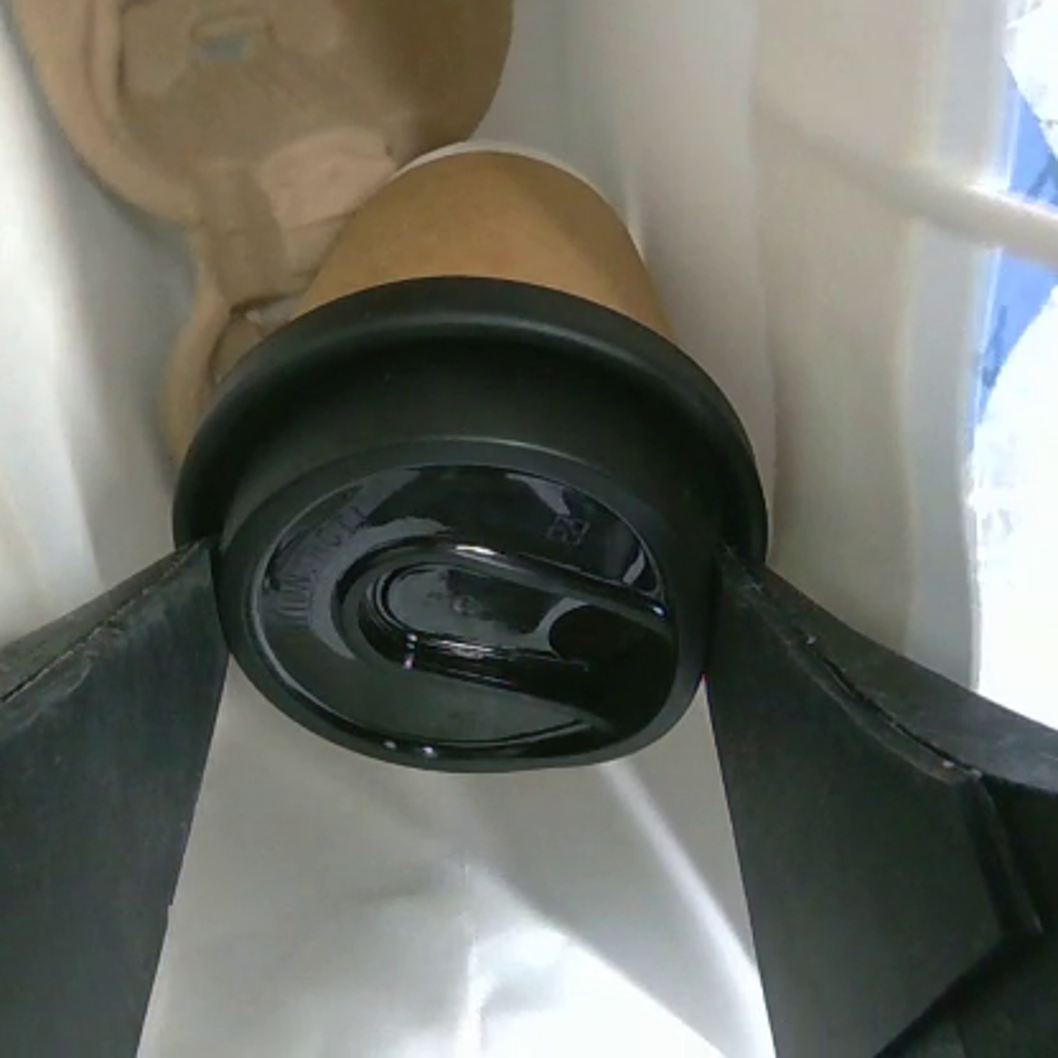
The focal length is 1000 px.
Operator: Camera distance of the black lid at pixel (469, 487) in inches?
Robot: 5.0 inches or so.
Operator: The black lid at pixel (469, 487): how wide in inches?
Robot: Roughly 2.9 inches.
